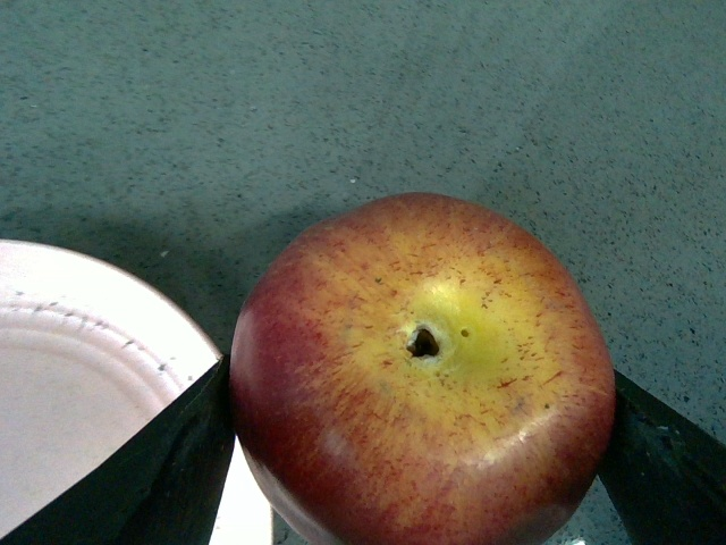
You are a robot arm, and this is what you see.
**Quick one: fingertip distance to the apple @ x=422, y=380 (centimeters)? Tell me briefly.**
Estimated at 2.8 centimetres.

